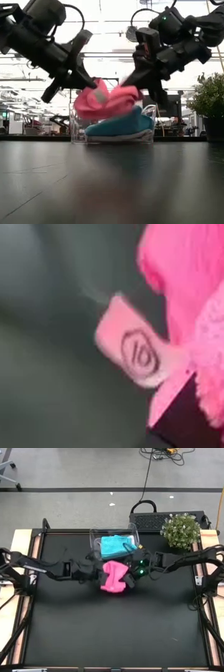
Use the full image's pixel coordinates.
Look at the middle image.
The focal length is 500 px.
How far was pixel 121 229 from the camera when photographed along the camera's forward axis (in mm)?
349

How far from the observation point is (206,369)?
3.34 inches

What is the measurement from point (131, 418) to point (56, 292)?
0.453ft

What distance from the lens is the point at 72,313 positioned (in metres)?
0.36

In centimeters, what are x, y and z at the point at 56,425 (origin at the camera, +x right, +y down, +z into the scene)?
(-3.6, 5.9, 34.2)

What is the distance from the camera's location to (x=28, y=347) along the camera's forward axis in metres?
0.40

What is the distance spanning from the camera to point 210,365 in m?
0.08

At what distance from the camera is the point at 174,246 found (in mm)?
120

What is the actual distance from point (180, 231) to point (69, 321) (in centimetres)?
25.2

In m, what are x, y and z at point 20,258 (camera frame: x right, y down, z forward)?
(-0.079, -0.069, 0.448)

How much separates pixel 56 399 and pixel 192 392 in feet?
0.88

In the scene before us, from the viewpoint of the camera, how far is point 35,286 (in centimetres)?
41.5

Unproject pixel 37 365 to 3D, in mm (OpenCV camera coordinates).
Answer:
(-54, 22, 378)

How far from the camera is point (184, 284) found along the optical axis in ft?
0.38

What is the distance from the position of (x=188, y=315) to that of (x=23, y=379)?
0.29m

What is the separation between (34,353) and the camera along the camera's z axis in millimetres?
386
